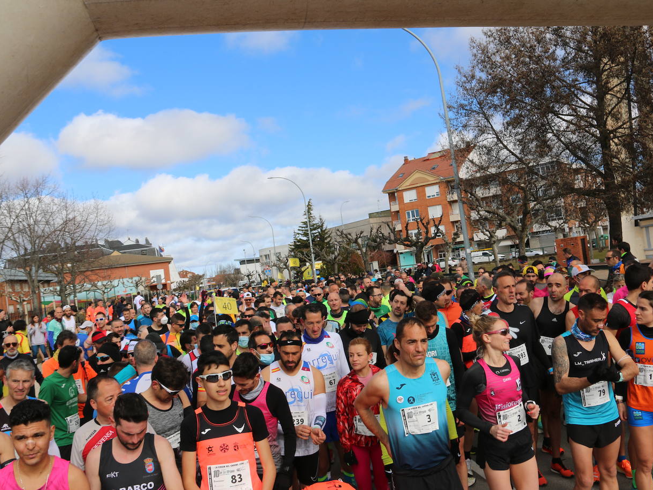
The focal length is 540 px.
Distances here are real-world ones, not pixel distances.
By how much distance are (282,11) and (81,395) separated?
17.1 ft

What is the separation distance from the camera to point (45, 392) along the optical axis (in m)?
5.99

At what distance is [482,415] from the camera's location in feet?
14.8

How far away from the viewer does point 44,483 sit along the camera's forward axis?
11.5 feet

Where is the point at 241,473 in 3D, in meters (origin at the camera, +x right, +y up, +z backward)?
(-0.61, -1.63, -3.85)

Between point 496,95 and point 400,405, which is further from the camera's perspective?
point 496,95

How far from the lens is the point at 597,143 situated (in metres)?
20.4

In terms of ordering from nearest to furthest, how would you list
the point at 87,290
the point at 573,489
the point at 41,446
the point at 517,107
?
the point at 41,446, the point at 573,489, the point at 517,107, the point at 87,290

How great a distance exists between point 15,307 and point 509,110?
28.7 meters

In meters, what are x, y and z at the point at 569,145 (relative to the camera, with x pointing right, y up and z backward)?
(9.47, 3.86, -20.77)

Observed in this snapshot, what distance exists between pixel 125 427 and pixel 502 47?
2304cm

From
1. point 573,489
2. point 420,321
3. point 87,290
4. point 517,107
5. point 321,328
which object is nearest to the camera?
point 420,321

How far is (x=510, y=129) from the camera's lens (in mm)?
22573

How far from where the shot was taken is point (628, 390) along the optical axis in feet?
16.7

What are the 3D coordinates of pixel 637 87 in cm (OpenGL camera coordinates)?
(1088, 551, -1863)

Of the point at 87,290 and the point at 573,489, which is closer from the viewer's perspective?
the point at 573,489

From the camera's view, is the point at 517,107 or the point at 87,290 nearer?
the point at 517,107

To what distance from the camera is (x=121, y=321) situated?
1016 centimetres

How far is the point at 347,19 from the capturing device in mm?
4107

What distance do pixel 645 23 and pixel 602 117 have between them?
16958 millimetres

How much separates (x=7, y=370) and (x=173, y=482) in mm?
3053

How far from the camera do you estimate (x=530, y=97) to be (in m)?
21.0

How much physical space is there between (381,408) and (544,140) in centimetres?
1938
